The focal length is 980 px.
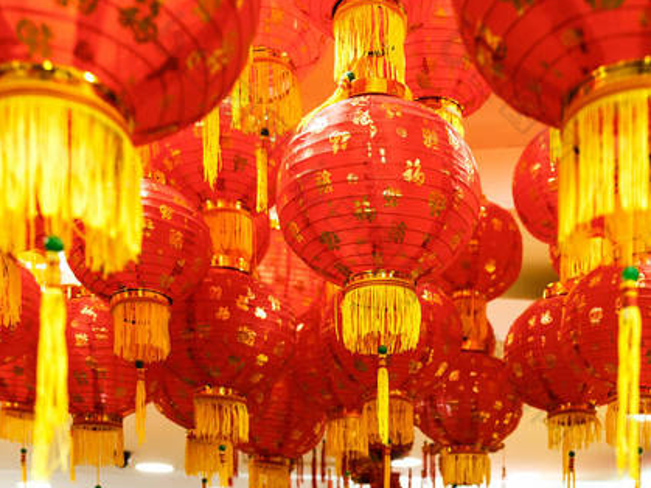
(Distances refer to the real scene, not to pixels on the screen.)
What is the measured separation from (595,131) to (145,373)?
4.10ft

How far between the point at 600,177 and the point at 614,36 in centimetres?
10

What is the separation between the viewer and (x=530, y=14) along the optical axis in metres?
0.72

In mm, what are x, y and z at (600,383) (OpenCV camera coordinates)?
(498, 252, 1759)

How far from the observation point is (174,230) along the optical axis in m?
1.54

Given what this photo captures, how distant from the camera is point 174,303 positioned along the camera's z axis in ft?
5.59

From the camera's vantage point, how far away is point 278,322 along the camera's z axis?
1.78m

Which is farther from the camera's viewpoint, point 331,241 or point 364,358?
point 364,358

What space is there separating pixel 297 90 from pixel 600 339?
68cm

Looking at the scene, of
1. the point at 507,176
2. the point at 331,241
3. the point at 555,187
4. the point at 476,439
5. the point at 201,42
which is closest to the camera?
the point at 201,42

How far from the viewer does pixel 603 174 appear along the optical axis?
2.38ft

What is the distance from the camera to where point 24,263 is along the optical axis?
1.64 m

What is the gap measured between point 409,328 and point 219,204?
0.60m

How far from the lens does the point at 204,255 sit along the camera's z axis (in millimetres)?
1584

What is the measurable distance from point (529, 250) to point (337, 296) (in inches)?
126

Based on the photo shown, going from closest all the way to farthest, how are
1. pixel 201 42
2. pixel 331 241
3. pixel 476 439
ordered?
pixel 201 42 → pixel 331 241 → pixel 476 439

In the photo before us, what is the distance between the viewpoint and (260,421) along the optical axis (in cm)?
226

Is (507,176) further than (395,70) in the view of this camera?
Yes

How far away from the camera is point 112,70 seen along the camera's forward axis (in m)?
0.70

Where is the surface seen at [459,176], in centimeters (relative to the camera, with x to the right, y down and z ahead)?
(19, -10, 140)

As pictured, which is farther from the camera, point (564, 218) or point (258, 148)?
point (258, 148)

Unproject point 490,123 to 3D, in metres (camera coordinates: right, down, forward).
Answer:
(0.68, -0.49, 3.98)

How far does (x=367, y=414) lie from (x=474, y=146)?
102 inches
